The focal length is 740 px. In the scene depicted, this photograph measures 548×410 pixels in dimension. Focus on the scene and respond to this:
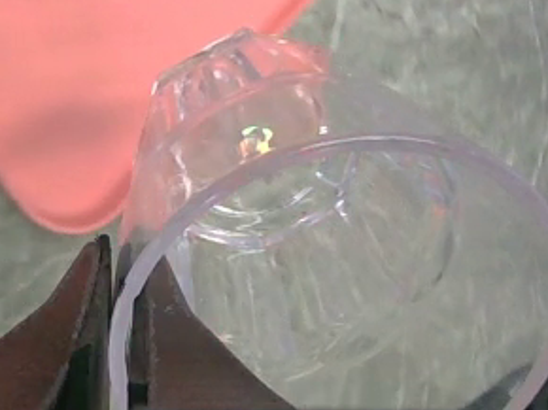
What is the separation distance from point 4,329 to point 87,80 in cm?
11.4

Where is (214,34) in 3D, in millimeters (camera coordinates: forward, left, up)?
(372, 30, 86)

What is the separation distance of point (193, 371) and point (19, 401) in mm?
21

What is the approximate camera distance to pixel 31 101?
29.8 centimetres

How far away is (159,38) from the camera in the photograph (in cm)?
34.6

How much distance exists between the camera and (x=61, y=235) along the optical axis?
0.32 metres

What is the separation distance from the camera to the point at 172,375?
0.273ft

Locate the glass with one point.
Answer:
(352, 254)

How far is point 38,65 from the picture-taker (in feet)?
0.98

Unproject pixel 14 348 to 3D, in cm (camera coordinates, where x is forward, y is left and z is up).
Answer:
(8.9, 3.2, -1.8)

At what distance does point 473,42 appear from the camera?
1.851ft

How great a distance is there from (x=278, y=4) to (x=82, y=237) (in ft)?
0.56

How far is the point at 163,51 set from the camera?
34.9 cm

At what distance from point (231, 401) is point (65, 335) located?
65mm

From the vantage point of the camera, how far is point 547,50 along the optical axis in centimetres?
65.2
